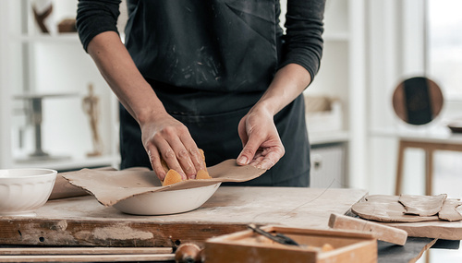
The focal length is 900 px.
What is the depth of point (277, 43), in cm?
208.1
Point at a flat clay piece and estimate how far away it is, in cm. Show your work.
Position in the image: (385, 209)
Endpoints: (353, 205), (437, 219)
Apparent size = √((437 - 353)² + (219 - 205)²) = 85 px
True size ≈ 15.0 cm
Distance = focal length × true size / apparent size = 900 × 15.0 / 85 = 158.8 cm
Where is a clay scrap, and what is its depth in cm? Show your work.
Position in the image: (150, 181)
Endpoints: (63, 177), (264, 172)
Apparent size = √((264 - 63)² + (177 - 172)²) = 201 px
True size ≈ 37.0 cm
Distance = focal length × true size / apparent size = 900 × 37.0 / 201 = 165.7 cm
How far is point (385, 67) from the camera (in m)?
4.052
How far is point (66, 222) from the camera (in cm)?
152.9
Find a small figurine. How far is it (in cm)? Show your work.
Position in the image: (93, 120)
Endpoints: (90, 84), (97, 155)
Apparent size = √((97 - 90)² + (155 - 84)²) = 71 px
True size ≈ 25.6 cm
Distance = focal length × true size / apparent size = 900 × 25.6 / 71 = 324.5 cm
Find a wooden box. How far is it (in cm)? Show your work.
Position in the image: (293, 254)
Endpoints: (204, 250), (376, 246)
Apparent size = √((376 - 204)² + (250 - 246)²) = 172 px
True size ≈ 24.3 cm
Distance = focal length × true size / apparent size = 900 × 24.3 / 172 = 127.2 cm
